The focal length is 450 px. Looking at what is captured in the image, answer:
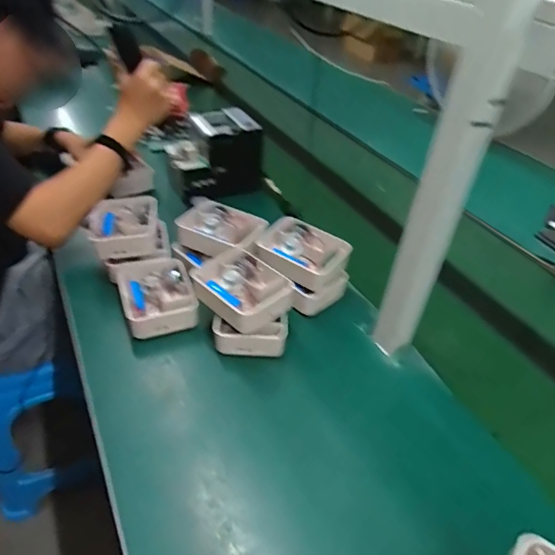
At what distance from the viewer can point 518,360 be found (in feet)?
2.48

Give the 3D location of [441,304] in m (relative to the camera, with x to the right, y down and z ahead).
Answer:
(0.284, 0.047, 0.783)

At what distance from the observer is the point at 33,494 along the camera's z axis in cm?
110.7

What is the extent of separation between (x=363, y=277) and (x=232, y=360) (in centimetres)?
51.1

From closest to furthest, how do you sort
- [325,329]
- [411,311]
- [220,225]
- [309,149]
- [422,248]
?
[422,248] < [411,311] < [325,329] < [220,225] < [309,149]

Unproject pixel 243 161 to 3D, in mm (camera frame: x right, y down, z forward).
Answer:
(-74, -249, 975)

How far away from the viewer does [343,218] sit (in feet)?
3.31

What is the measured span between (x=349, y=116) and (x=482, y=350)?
59.7 cm

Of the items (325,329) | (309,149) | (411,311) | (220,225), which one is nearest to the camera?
(411,311)

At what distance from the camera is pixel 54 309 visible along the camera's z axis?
0.86m

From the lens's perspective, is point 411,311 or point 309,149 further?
point 309,149

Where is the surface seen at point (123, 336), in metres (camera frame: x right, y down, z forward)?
(-0.225, 0.087, 0.665)

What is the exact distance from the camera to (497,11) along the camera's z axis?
1.338 ft

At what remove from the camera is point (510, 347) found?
2.493ft

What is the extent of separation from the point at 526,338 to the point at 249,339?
0.47m

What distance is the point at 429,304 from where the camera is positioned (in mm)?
787

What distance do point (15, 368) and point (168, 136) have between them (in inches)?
26.02

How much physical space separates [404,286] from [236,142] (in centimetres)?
51.5

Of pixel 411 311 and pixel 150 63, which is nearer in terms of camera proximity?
pixel 411 311

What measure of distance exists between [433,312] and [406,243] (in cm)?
26.6

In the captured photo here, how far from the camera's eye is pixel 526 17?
406 millimetres

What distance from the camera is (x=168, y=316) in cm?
66.0

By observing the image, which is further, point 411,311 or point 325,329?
point 325,329
